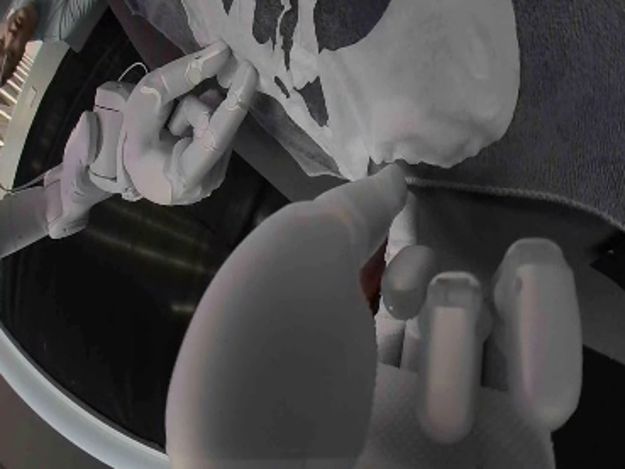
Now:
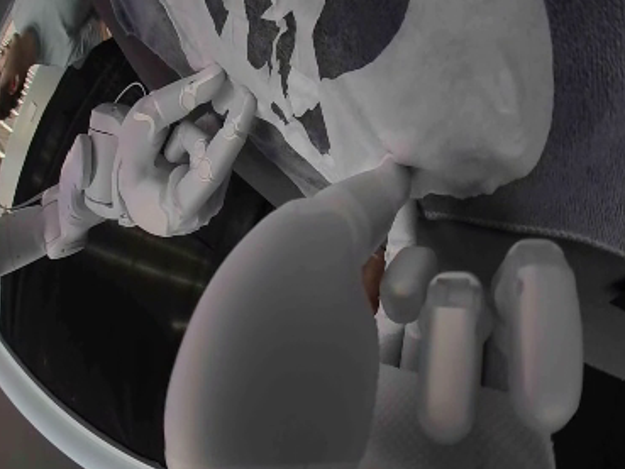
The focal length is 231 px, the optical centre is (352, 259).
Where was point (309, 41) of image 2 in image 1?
[309, 18]
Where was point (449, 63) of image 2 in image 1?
[430, 35]
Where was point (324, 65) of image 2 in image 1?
[323, 39]
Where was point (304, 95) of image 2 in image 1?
[304, 68]
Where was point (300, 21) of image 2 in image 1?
[302, 0]
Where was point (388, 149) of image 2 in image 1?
[381, 118]
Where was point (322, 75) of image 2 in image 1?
[321, 48]
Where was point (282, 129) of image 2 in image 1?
[283, 102]
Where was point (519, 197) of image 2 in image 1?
[498, 158]
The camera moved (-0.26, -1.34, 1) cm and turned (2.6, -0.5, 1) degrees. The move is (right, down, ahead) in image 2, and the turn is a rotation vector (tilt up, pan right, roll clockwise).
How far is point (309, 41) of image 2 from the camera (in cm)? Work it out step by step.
Match in image 1: (309, 18)
Lens distortion: too large to triangulate
Depth ≈ 8.0 cm
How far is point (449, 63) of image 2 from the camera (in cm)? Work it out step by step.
Match in image 1: (430, 35)
Lens distortion: too large to triangulate
Depth ≈ 5.8 cm
